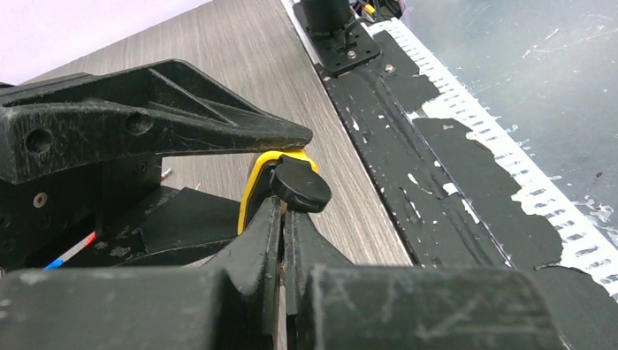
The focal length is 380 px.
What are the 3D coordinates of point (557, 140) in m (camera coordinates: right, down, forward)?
(0.217, -0.031, 0.343)

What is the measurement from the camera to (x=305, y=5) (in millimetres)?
489

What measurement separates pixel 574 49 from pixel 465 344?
47.2 centimetres

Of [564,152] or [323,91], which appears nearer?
[564,152]

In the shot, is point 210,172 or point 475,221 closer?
point 475,221

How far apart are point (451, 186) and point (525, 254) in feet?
0.26

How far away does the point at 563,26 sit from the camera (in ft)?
1.38

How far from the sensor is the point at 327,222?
1.173 ft

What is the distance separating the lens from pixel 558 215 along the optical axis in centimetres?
30.5

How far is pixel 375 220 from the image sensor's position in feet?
1.13

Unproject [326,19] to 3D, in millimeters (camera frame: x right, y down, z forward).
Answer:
(23, -204, 493)

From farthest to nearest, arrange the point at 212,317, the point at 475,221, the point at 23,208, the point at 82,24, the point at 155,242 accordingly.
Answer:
the point at 82,24 → the point at 475,221 → the point at 155,242 → the point at 23,208 → the point at 212,317

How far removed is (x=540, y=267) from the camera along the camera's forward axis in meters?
0.28

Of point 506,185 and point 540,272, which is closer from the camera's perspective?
point 540,272

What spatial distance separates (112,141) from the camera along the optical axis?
129 millimetres

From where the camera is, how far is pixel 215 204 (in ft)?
0.66

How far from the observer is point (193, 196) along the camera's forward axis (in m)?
0.20

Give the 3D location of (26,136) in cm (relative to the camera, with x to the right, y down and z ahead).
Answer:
(-8.1, -1.1, 10.4)

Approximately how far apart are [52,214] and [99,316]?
0.13 meters

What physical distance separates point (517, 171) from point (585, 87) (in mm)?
118

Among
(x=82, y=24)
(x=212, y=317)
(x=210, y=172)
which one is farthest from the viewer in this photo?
(x=82, y=24)

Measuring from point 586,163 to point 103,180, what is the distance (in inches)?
14.04

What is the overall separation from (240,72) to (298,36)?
0.10m
